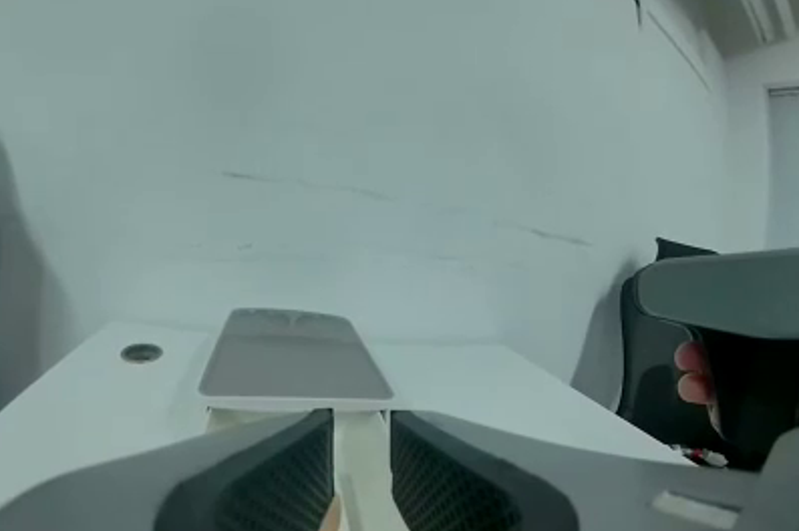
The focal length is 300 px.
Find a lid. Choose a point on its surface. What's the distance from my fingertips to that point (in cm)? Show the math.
Where the fingertips would meet: pixel (388, 405), depth ≈ 11.0 cm
Lid: pixel (296, 355), depth ≈ 36.0 cm
Ahead = object depth − fingertip depth = 36.0 − 11.0 = 25.0 cm
Right of the fingertips ≈ -9.5 cm
Down from the fingertips ≈ 5.7 cm
Distance = √(ahead² + right² + down²) = √(25.0² + (-9.5)² + 5.7²) = 27.3 cm
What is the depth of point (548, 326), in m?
0.81
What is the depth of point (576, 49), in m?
0.69
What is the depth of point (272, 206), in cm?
55.5
